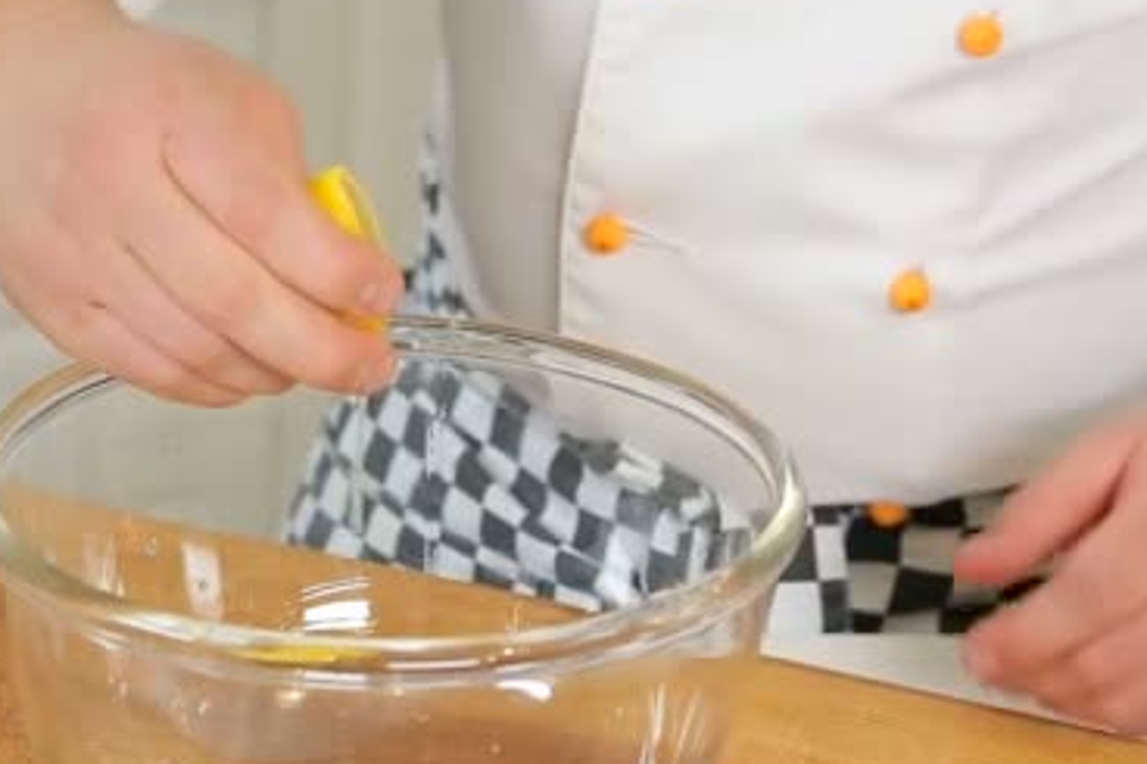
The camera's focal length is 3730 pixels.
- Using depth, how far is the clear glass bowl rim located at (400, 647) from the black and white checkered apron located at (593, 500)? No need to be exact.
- Around 321 mm.
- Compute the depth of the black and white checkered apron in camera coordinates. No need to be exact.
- It's 1286 mm away.
